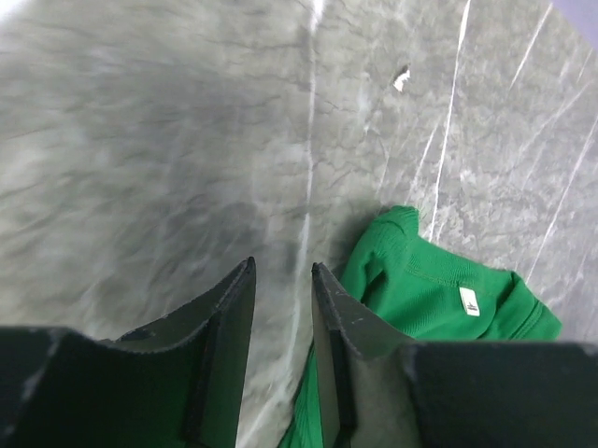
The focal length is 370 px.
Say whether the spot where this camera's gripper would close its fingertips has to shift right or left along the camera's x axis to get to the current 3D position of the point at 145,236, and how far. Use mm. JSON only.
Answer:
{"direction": "left", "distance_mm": 50}

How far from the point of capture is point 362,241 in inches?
7.28

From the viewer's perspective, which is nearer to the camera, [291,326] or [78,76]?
[78,76]

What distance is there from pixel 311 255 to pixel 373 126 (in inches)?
2.81

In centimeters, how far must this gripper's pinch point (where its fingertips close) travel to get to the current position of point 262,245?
1.9

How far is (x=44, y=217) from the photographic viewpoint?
0.379 feet

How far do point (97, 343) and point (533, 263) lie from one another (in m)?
0.374

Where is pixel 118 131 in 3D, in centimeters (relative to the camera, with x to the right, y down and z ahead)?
(-6.0, -3.2, 12.1)

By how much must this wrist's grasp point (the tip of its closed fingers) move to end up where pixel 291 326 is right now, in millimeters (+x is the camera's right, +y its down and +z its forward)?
(3, 33, 35)

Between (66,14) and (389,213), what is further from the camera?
(389,213)

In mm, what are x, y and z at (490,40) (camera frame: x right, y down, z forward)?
(116, -112, 218)

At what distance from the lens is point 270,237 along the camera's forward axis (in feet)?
0.541

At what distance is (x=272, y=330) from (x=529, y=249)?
256 mm

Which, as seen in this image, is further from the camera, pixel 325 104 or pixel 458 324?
pixel 458 324

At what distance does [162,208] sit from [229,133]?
0.039 metres

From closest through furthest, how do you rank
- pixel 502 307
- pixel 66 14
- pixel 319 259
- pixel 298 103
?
pixel 66 14 → pixel 298 103 → pixel 319 259 → pixel 502 307

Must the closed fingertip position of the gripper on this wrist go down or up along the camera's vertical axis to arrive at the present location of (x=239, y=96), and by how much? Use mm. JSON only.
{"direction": "up", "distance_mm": 68}

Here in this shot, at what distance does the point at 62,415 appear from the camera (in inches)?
1.32

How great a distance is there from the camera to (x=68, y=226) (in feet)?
0.393

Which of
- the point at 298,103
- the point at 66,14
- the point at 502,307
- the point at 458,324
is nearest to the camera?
the point at 66,14

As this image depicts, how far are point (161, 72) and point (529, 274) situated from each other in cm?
34.2

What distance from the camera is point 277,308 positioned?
17.7cm

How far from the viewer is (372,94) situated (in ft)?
0.583

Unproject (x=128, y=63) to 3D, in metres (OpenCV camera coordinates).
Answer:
(-0.055, -0.053, 0.118)

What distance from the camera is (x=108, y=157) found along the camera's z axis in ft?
0.399

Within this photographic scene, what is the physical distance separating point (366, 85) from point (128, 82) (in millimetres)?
106

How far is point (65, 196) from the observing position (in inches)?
4.62
